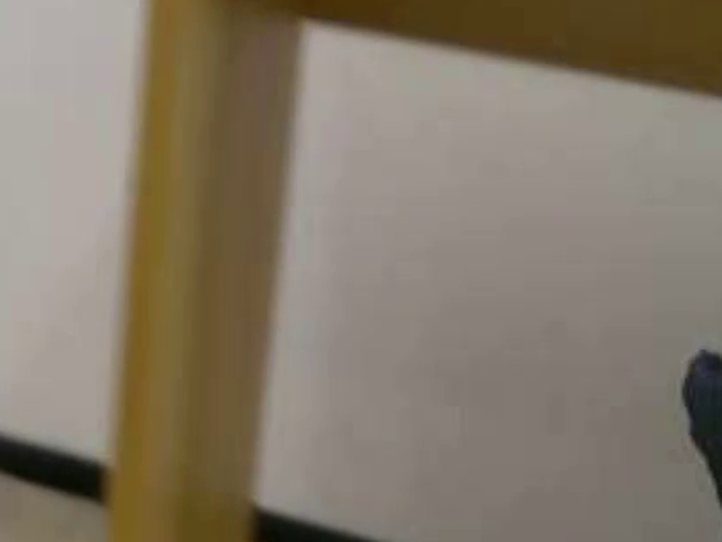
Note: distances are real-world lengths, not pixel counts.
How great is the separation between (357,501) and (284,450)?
0.393 feet

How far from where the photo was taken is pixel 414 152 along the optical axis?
1179 millimetres

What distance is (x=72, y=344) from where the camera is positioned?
1271 millimetres

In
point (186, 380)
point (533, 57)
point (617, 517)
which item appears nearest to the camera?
point (186, 380)

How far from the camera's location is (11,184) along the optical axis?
1257 mm

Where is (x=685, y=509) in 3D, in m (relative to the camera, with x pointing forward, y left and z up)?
(1.181, -0.426, -0.239)

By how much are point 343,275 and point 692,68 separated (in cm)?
50.5

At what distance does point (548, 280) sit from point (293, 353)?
1.158ft

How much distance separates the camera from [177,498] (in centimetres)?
65.7

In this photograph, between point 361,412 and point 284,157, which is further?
point 361,412

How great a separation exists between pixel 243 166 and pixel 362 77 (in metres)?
0.48

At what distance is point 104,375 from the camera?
4.135ft

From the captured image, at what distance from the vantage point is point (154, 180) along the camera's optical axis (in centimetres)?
53.7

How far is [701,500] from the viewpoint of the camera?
1171 millimetres

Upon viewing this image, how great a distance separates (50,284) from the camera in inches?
49.79

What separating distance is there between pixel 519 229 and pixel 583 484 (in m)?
0.28

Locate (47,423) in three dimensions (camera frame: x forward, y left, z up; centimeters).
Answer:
(129.2, 48.6, -17.5)

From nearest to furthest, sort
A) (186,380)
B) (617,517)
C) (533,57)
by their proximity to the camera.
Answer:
(186,380)
(533,57)
(617,517)

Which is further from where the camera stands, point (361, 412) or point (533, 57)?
point (361, 412)

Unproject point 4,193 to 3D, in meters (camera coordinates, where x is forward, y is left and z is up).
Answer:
(1.260, 0.531, 0.087)

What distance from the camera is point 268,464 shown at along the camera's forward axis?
1.25 meters

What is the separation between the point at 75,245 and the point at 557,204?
67.6 cm
